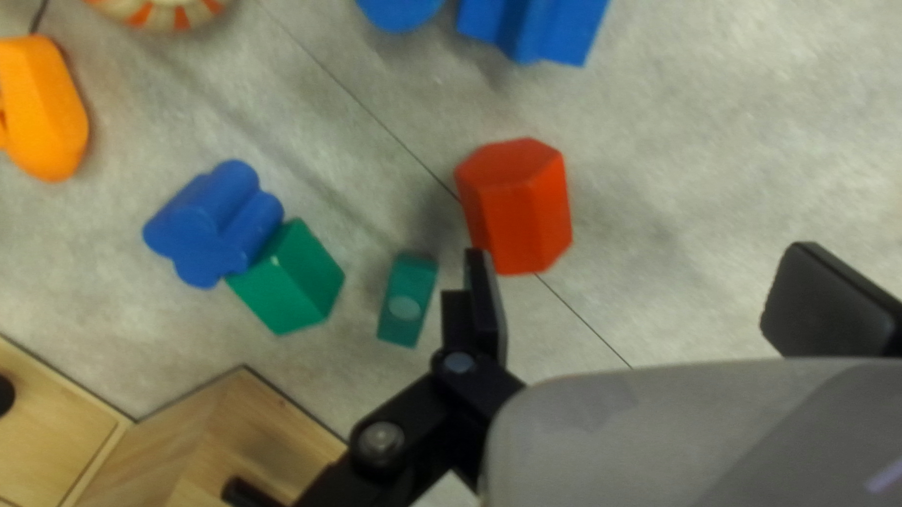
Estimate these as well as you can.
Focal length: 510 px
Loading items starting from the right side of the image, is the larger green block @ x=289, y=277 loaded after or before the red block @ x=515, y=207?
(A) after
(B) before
(A)
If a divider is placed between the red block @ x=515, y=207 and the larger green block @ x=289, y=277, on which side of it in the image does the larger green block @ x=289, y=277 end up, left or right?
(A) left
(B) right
(A)
